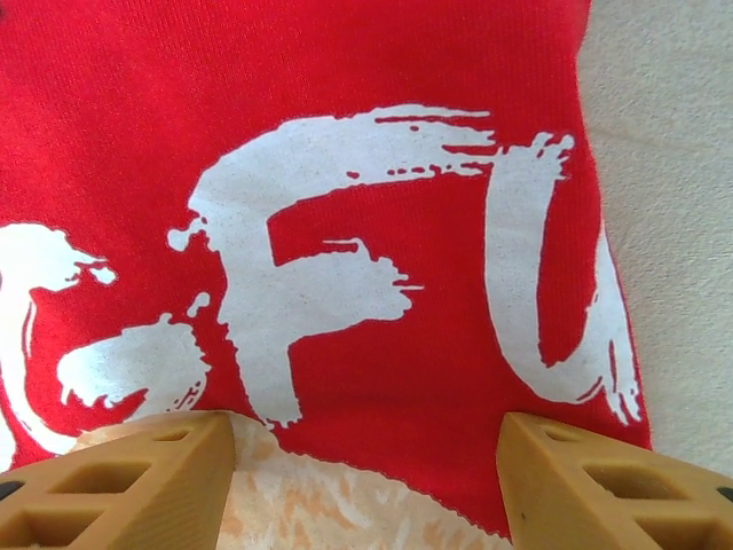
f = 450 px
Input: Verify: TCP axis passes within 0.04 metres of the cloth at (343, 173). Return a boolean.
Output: False
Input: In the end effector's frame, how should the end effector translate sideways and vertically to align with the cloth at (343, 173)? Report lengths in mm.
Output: Left: 4 millimetres, up: 53 millimetres.
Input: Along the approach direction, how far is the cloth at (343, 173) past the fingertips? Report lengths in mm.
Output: 6 millimetres.
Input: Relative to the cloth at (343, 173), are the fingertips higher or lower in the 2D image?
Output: Lower.
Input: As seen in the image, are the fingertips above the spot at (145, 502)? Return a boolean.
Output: True.
